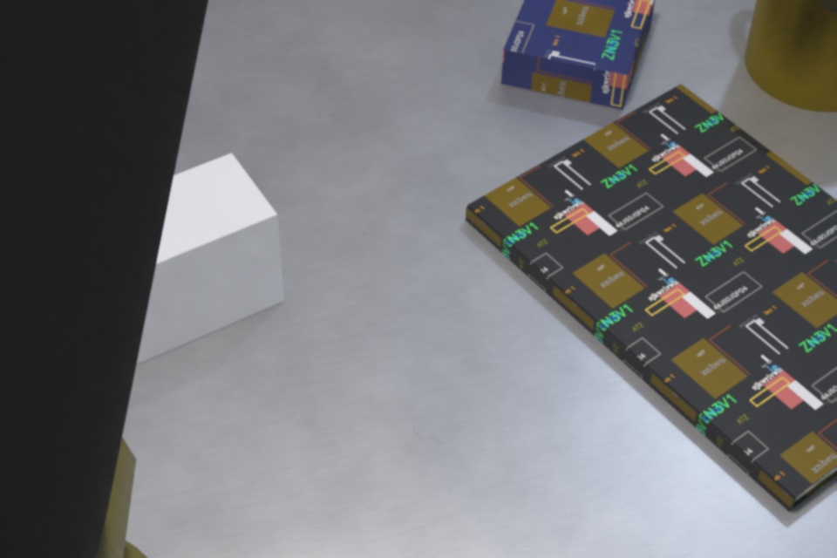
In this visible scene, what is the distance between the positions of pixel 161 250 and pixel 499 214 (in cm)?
19.7

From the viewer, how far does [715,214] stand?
2.823 feet

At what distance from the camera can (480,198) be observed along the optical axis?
86.6cm

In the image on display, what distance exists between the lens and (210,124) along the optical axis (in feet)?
3.02

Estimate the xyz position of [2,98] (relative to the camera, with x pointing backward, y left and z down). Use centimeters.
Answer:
(-39.2, 10.5, -4.5)

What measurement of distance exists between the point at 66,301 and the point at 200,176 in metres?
0.35

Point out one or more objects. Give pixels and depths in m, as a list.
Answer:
- box (578,48): 0.927 m

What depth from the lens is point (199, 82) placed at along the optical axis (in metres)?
0.94

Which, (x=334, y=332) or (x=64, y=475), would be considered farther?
(x=334, y=332)

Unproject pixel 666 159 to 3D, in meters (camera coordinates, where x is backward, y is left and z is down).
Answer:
(-0.889, -0.142, -0.068)

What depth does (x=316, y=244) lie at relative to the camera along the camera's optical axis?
2.814 feet

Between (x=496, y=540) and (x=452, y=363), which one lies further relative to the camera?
(x=452, y=363)

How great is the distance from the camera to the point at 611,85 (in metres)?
0.92

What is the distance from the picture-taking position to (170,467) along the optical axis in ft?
2.49

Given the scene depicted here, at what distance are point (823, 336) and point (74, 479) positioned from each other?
1.409 ft

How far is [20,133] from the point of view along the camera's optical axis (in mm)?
398

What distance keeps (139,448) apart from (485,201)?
237 mm

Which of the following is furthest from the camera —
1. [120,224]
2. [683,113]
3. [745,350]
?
[683,113]
